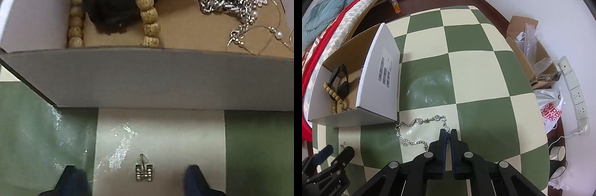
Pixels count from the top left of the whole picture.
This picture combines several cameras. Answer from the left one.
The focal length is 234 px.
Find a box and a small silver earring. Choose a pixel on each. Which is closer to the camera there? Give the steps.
Box: at (183, 83), depth ≈ 9.4 cm
Small silver earring: at (144, 173), depth ≈ 12.6 cm
Comparison: 9.4 < 12.6
Closer: box
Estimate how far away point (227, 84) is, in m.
0.09
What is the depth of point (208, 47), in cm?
14.4
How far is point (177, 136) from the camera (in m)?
0.13
